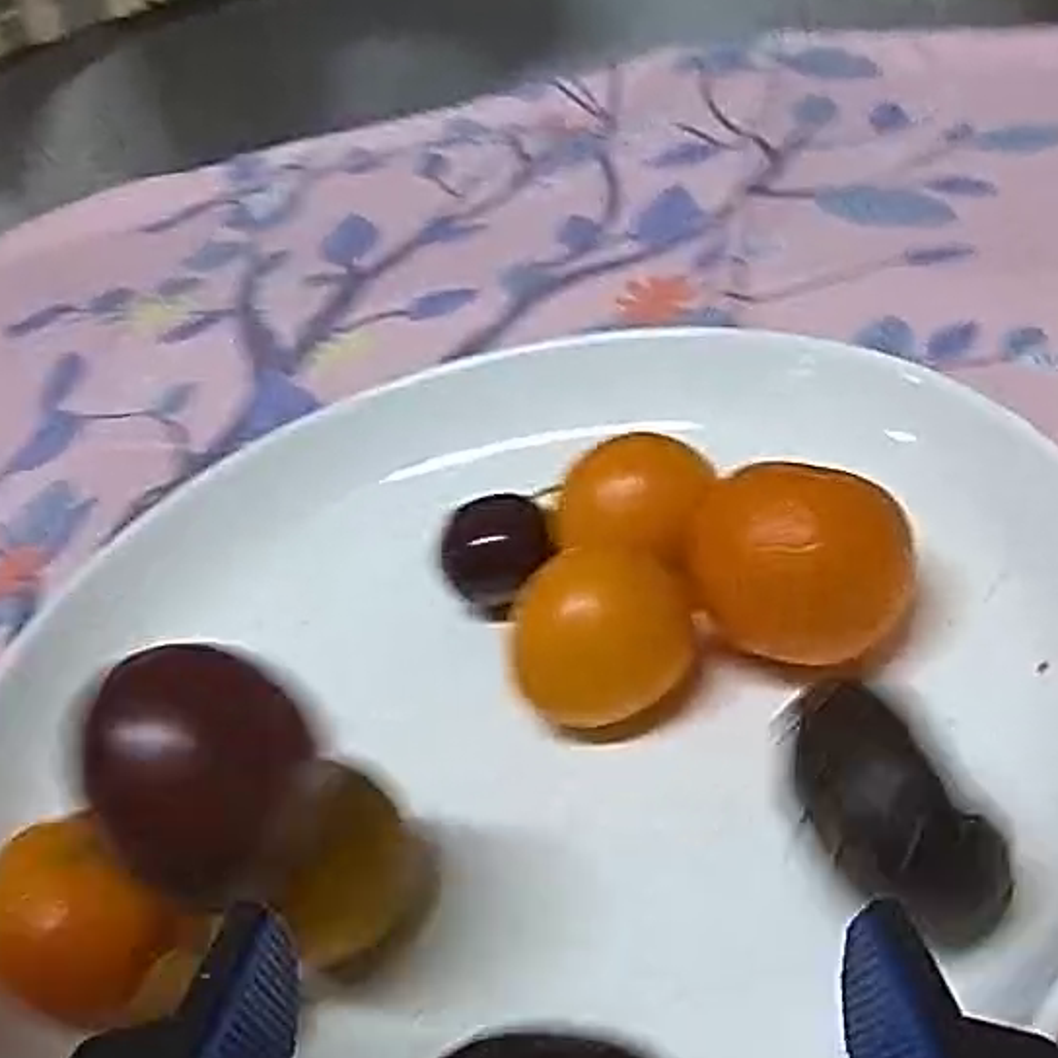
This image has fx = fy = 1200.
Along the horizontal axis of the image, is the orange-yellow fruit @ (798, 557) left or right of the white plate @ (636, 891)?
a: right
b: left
a
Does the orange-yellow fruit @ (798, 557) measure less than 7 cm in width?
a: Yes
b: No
a
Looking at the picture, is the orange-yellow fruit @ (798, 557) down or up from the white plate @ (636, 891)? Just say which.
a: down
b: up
b
